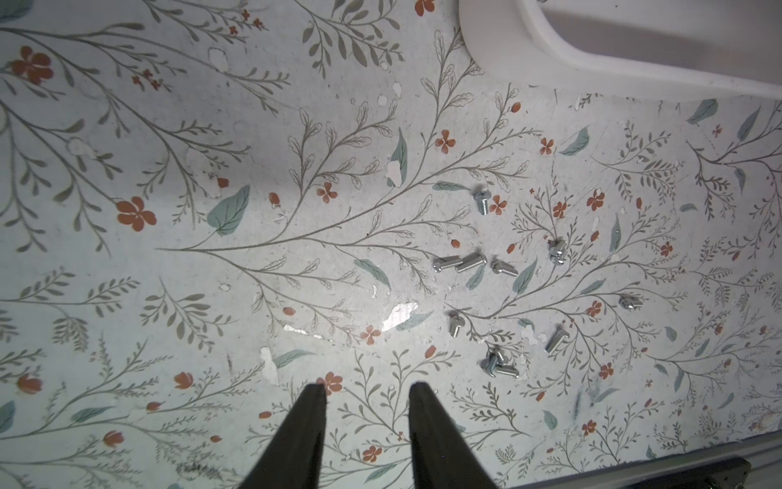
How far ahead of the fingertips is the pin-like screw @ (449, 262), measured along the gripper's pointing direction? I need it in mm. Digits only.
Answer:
110
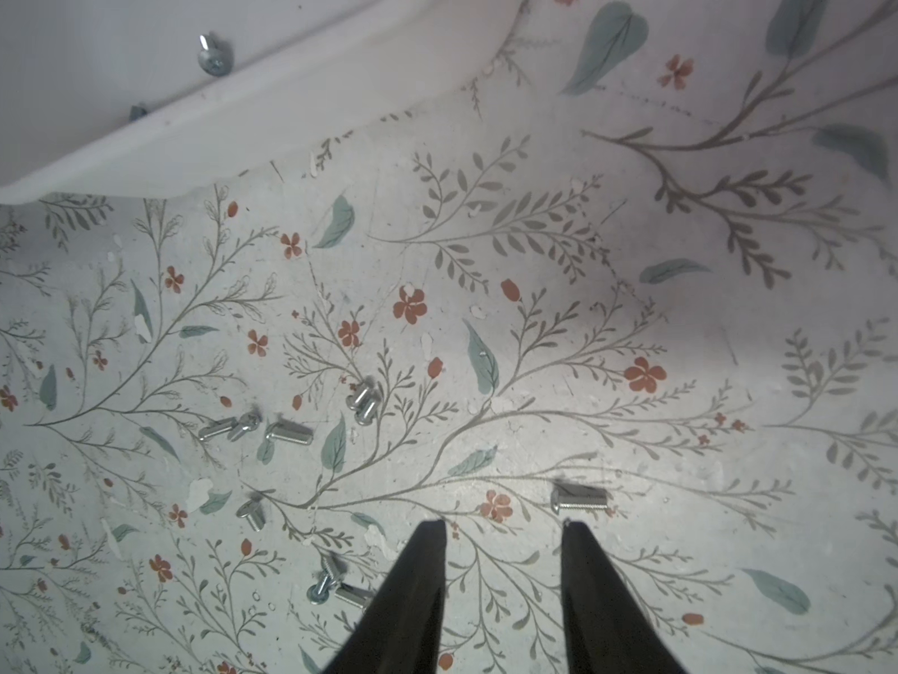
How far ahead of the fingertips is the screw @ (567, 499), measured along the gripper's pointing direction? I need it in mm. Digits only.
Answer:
54
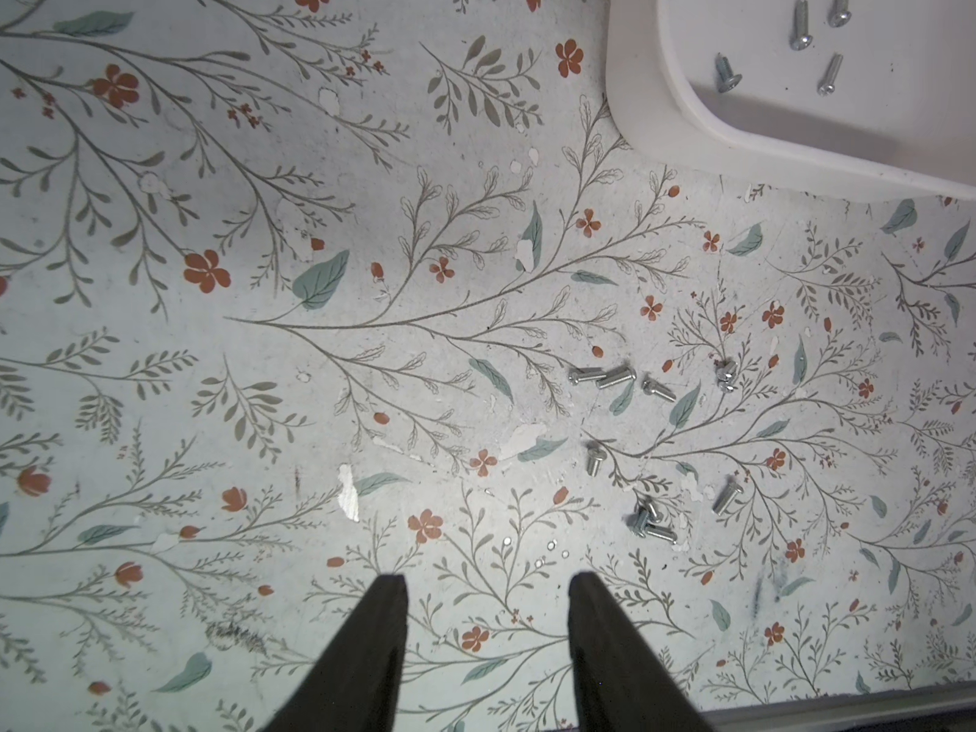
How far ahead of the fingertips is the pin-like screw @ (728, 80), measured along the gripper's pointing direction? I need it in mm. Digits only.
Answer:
208
